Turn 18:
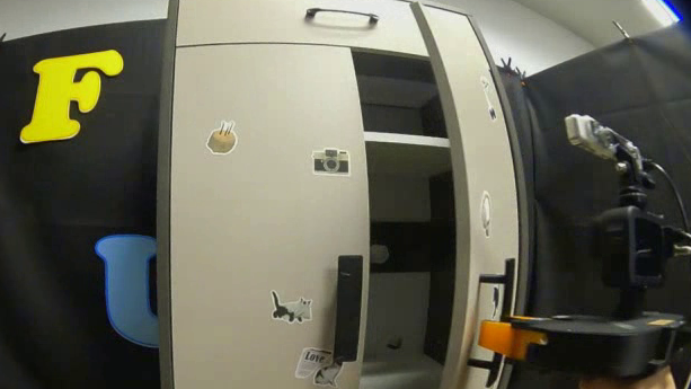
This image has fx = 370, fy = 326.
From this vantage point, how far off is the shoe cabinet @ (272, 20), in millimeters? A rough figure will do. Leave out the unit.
505
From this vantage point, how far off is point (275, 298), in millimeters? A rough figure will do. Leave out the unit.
429
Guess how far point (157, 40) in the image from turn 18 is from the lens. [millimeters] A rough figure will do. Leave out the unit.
835
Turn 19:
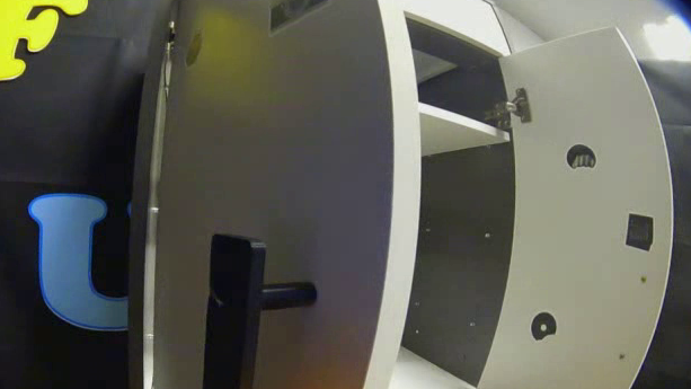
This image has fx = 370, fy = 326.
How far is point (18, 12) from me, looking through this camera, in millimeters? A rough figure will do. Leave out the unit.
198
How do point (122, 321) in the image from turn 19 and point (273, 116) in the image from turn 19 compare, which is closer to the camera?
point (273, 116) in the image from turn 19
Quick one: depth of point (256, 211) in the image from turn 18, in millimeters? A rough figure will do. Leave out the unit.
442
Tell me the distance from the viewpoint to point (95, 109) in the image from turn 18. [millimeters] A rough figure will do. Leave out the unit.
741
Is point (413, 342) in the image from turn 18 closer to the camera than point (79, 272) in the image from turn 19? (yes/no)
no
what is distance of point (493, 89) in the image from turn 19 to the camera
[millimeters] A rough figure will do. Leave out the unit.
238
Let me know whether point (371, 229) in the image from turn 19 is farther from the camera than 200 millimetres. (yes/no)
no
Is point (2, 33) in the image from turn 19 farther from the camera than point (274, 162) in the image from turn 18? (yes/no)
no
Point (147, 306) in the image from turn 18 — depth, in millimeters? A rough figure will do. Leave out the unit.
698
